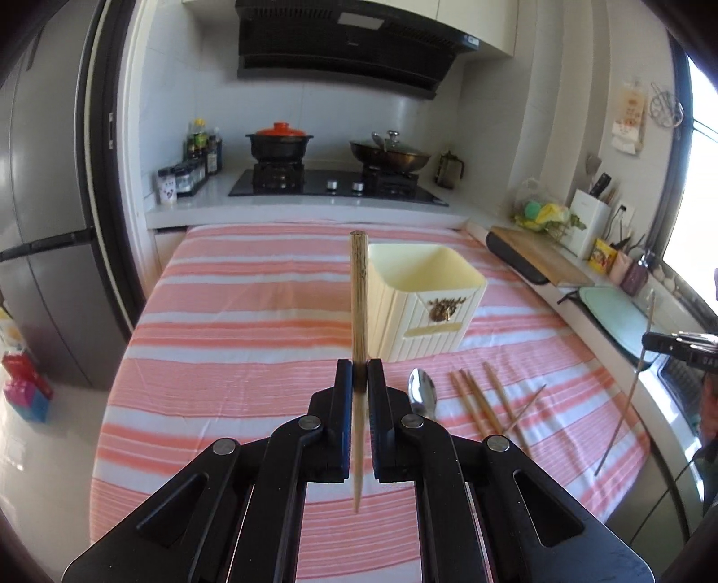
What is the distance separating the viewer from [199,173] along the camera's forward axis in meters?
0.812

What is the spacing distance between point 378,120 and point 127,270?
1207mm

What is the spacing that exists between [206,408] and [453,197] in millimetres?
1181

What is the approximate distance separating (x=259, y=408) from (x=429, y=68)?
133.2 centimetres

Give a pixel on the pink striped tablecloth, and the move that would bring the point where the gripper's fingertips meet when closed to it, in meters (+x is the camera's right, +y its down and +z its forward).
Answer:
[232,315], offset (-0.199, -0.005, 0.284)

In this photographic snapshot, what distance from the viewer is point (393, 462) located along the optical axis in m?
0.064

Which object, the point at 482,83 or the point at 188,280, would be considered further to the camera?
the point at 482,83

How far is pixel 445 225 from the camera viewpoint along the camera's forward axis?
87.2 centimetres

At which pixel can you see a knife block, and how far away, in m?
(587, 219), 0.746 m

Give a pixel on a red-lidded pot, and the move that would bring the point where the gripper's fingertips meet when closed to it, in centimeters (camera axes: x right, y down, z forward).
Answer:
[278, 143], offset (-26.3, -55.0, 67.4)

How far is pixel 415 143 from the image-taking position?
4.021ft

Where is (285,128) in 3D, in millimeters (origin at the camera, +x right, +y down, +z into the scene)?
(-252, -595, 827)

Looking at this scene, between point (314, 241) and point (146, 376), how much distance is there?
0.490 meters

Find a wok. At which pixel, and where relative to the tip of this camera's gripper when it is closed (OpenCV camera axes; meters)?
(389, 154), offset (0.113, -0.527, 0.735)

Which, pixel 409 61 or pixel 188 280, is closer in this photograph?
pixel 188 280

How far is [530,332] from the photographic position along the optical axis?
48.4 cm

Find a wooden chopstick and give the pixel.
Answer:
(360, 296)

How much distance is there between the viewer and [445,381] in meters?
0.371

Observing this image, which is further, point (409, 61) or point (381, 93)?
point (381, 93)

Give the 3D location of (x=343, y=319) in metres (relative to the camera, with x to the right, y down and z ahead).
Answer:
(-0.022, 0.037, 0.449)

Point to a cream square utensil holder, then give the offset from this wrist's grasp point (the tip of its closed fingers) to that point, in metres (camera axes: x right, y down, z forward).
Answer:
(426,300), offset (0.085, -0.031, 0.198)

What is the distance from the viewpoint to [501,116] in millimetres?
870

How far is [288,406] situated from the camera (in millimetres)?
307
